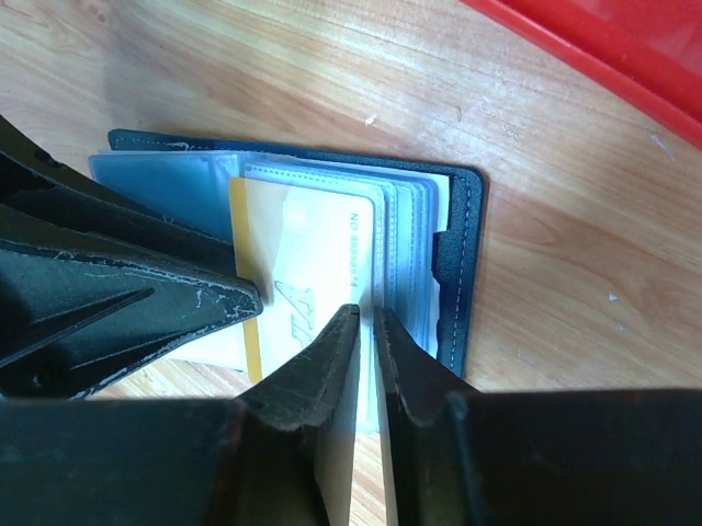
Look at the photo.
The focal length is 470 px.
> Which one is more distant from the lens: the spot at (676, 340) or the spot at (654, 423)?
The spot at (676, 340)
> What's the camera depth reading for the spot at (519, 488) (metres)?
~0.030 metres
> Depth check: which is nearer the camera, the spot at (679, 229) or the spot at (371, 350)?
The spot at (679, 229)
